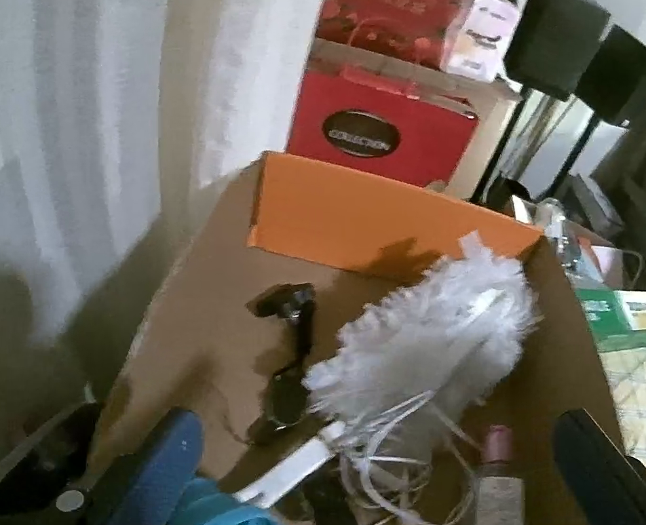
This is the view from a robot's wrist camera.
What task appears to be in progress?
A gripper appears to be reaching into an open box to pick up or place an item.

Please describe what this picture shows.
An open cardboard box with an orange flap holds a fluffy white duster, a black object and a bottle with a pinkish cap, with a red box marked "COLLECTION" and black speakers on stands behind it.

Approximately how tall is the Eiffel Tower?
The Eiffel Tower is approximately 330 metres tall.

Distance of the fluffy white fibre duster at pixel (435, 331) from the lens (mm)? Use a full sentence.
Along the camera's viewing axis, the fluffy white fibre duster at pixel (435, 331) is 247 mm out.

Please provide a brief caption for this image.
Gripper above an open box of household items

